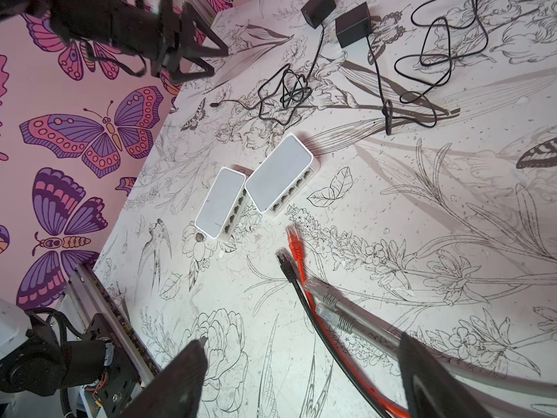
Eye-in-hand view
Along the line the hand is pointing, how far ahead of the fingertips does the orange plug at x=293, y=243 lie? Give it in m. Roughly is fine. 0.19
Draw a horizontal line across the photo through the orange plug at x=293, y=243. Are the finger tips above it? no
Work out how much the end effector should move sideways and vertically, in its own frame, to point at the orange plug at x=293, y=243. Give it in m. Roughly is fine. left: 0.01 / down: 0.08
